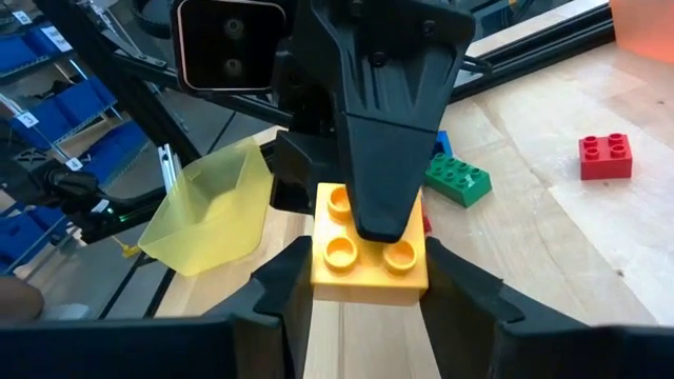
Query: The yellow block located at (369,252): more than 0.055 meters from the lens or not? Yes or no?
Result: yes
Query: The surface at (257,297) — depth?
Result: 0.065 meters
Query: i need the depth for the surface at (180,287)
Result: 0.397 meters
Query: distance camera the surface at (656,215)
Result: 0.230 meters
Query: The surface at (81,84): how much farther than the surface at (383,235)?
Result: 3.174 meters
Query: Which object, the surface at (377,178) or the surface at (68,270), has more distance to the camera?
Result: the surface at (68,270)
